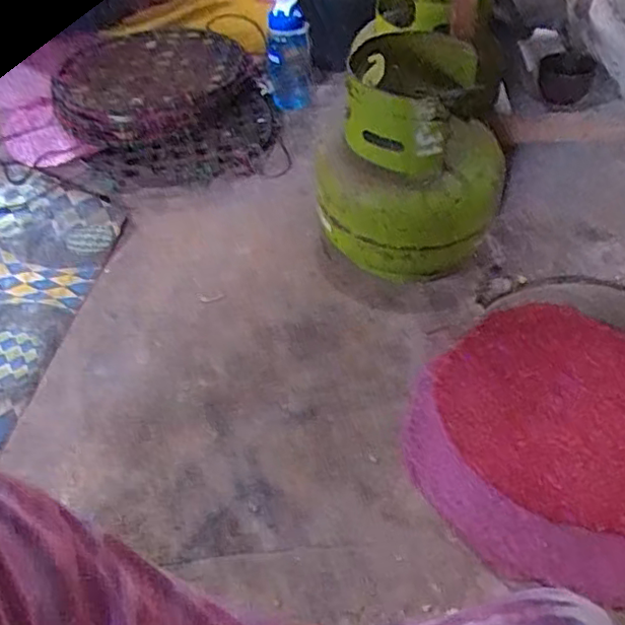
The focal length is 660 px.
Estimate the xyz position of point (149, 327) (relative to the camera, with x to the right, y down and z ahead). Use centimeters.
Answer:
(-21.7, 2.0, 87.4)

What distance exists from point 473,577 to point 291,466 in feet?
0.736

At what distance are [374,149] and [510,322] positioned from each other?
303 millimetres

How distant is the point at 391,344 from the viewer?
868 millimetres

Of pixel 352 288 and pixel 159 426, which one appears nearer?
pixel 159 426

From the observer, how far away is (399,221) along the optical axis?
32.36 inches

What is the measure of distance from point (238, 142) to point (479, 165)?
457 millimetres

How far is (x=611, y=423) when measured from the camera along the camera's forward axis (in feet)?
2.603

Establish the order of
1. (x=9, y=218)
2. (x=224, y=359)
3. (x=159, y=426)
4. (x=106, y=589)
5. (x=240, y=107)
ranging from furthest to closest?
(x=240, y=107) → (x=9, y=218) → (x=224, y=359) → (x=159, y=426) → (x=106, y=589)

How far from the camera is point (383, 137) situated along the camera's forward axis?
756mm

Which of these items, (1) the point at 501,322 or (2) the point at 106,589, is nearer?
(2) the point at 106,589

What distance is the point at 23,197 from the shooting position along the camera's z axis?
1.023m

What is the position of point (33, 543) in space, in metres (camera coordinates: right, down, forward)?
(-0.092, 0.077, 0.218)

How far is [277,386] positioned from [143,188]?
0.413 metres

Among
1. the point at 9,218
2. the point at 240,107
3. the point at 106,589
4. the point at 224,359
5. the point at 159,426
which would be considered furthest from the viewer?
the point at 240,107

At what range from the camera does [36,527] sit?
0.731 ft

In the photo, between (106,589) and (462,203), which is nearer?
(106,589)

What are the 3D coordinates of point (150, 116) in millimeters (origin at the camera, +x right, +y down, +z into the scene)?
(-253, -307, 1027)

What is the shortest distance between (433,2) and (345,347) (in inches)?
20.41

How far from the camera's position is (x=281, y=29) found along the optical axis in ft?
3.513

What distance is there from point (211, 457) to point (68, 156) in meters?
0.582

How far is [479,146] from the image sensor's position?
81.1 cm

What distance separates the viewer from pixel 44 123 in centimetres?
112.6
